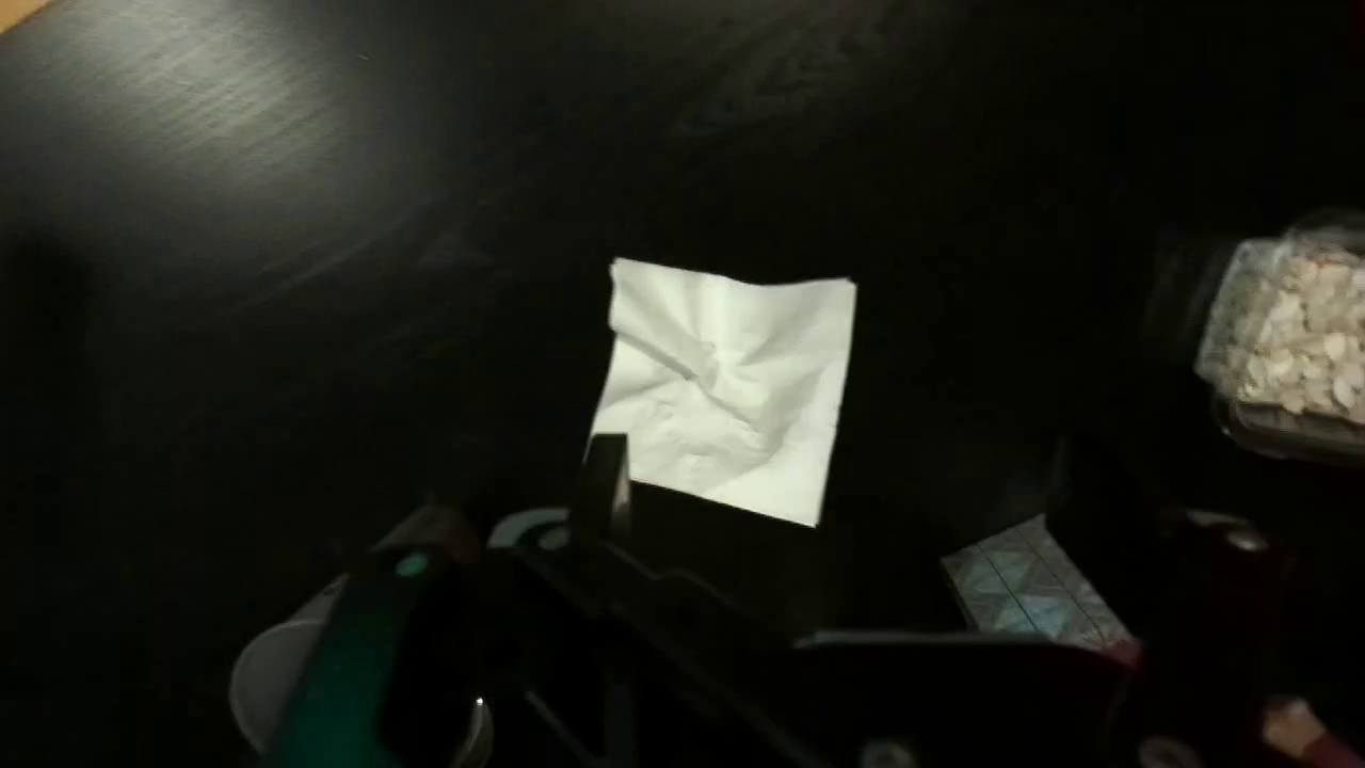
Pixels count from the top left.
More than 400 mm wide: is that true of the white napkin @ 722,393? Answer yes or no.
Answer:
no
